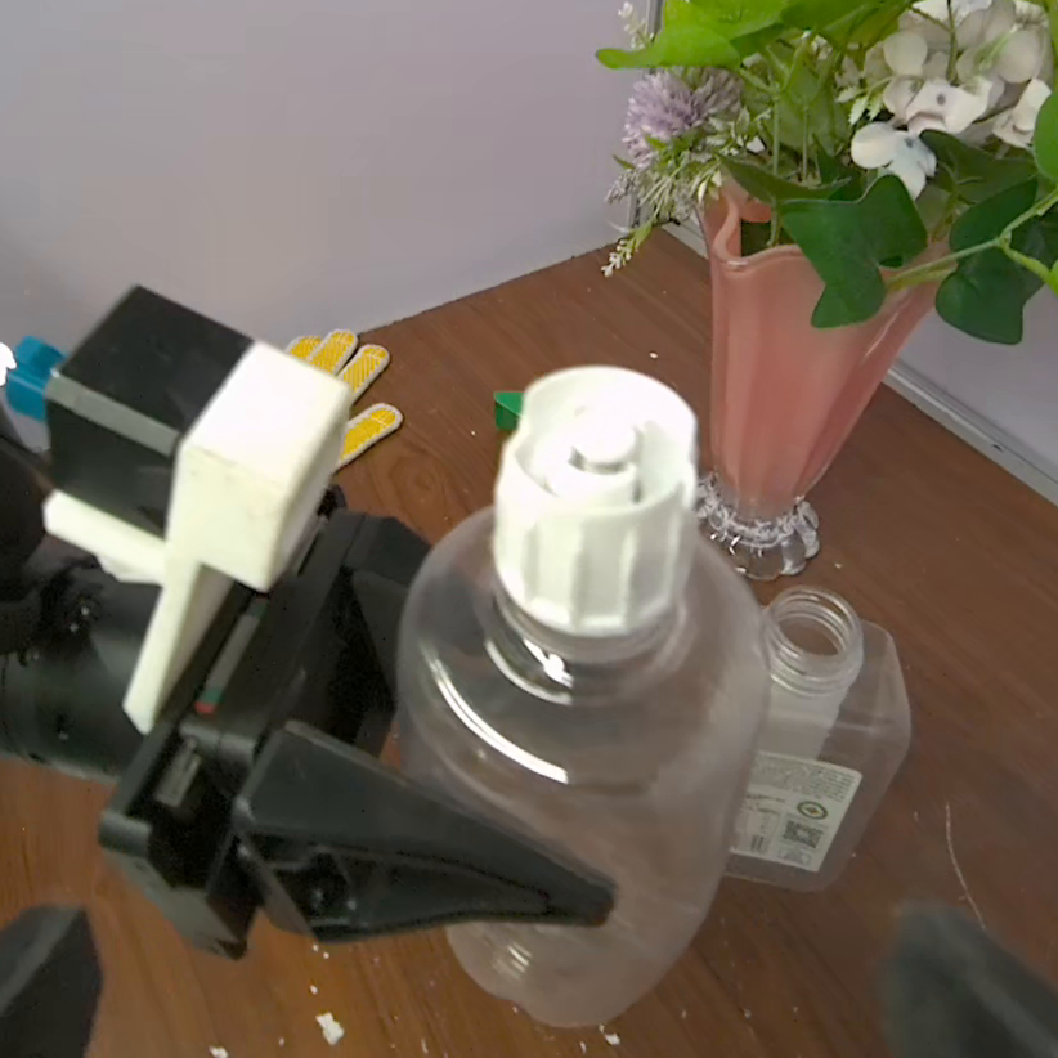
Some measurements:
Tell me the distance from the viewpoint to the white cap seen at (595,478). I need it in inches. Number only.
5.0
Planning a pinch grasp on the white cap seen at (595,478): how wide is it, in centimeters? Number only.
2.9
